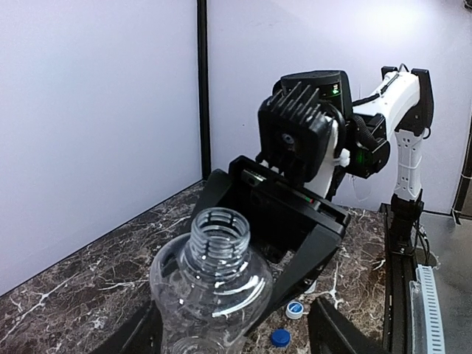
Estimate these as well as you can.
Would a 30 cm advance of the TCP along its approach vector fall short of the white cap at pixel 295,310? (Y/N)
N

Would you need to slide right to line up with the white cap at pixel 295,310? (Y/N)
Y

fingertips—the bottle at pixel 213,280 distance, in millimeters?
20

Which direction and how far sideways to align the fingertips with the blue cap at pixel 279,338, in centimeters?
7.6 to the right

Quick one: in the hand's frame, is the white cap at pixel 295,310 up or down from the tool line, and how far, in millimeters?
286 down

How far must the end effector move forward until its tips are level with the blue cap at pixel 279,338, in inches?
5.8

